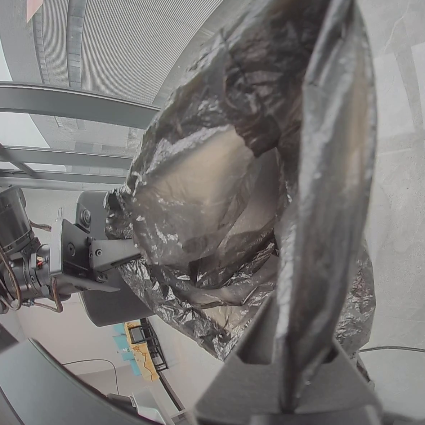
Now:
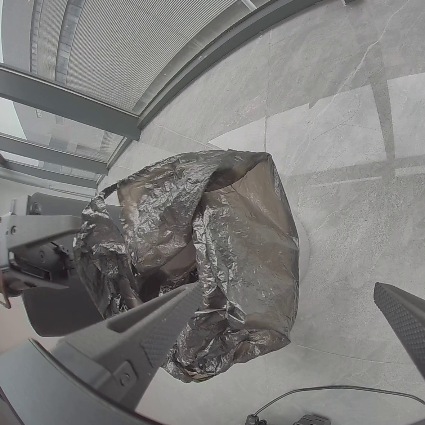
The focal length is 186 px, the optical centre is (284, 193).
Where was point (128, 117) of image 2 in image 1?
[150, 111]
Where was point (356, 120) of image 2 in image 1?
[392, 95]
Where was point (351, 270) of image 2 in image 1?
[396, 235]
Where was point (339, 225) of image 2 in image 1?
[383, 194]
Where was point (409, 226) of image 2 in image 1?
out of view
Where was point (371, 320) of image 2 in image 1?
[415, 281]
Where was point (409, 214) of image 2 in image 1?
out of view
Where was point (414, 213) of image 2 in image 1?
out of view
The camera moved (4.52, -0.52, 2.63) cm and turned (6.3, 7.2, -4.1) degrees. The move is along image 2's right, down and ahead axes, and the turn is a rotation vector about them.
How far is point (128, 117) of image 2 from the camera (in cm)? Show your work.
In image 1: (150, 111)
Lens distortion: too large to triangulate
Estimated depth: about 100.6 cm
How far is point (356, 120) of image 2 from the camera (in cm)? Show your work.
In image 1: (392, 95)
Lens distortion: too large to triangulate
Estimated depth: about 32.0 cm
